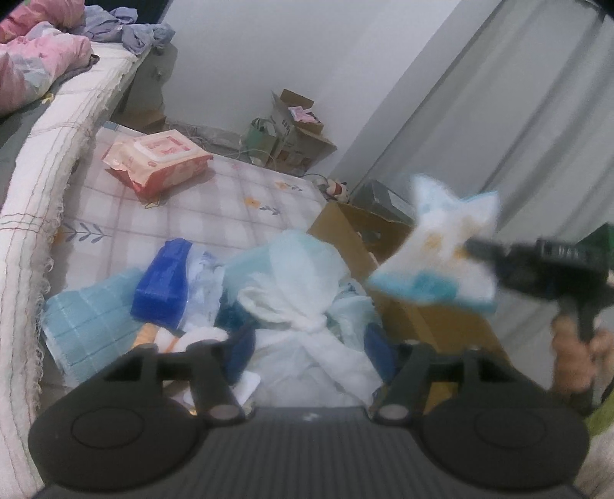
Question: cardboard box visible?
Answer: yes

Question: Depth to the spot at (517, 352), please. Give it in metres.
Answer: 1.108

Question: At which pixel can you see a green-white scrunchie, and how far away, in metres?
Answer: no green-white scrunchie in this image

